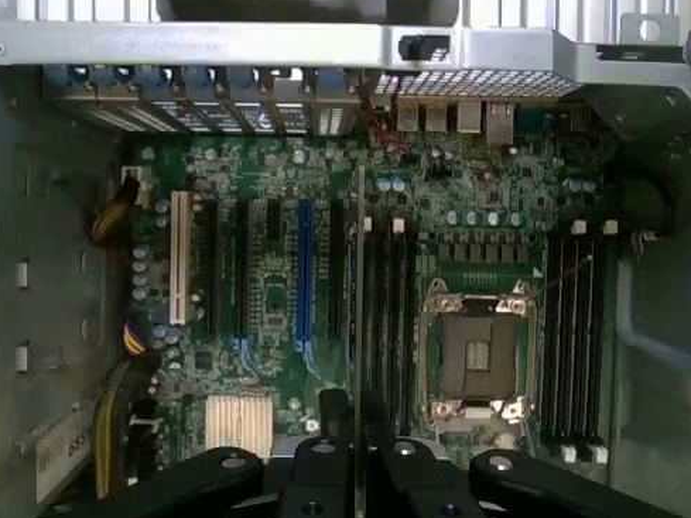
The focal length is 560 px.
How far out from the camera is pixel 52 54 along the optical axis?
20.6cm

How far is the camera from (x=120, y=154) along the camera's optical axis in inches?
13.95

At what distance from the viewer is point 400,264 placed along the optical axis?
0.37m

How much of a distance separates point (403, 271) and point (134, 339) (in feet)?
0.57

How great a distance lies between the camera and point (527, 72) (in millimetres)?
223

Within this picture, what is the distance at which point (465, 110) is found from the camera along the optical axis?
339mm

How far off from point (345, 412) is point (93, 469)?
0.26 m

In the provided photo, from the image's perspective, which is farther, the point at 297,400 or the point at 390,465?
the point at 297,400

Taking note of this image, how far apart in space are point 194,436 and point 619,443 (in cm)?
28.1

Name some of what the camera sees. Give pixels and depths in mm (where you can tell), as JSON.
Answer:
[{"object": "CPU socket", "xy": [479, 353], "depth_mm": 377}, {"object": "ram", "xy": [359, 304]}, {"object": "motherboard", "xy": [283, 304], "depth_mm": 370}]

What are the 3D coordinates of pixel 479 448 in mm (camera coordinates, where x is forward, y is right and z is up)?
(380, 89, -126)

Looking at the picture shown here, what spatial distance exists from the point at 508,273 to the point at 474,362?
2.48 inches

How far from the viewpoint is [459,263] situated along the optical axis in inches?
14.69

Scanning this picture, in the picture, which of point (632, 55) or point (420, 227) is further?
point (420, 227)

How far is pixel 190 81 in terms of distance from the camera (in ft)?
0.79

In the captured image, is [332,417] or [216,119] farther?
[216,119]

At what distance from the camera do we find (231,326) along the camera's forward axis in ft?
1.21

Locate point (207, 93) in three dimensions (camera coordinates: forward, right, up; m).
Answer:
(0.254, -0.065, 0.078)
